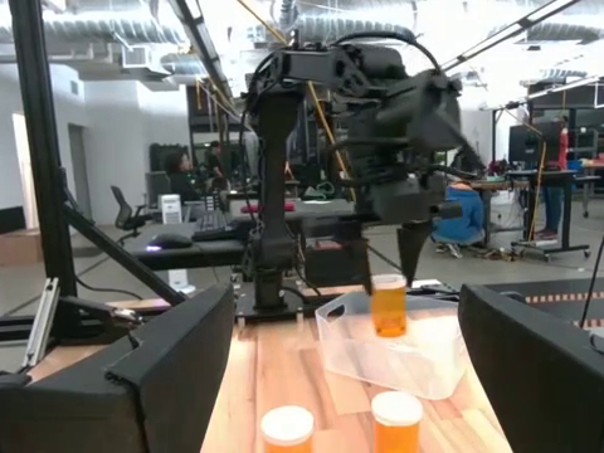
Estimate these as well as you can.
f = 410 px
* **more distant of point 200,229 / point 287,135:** point 200,229
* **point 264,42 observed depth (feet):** 15
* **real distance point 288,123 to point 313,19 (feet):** 13
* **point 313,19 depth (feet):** 13
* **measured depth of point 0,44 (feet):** 14
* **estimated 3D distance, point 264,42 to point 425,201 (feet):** 15
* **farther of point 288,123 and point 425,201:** point 288,123
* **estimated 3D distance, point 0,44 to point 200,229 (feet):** 14
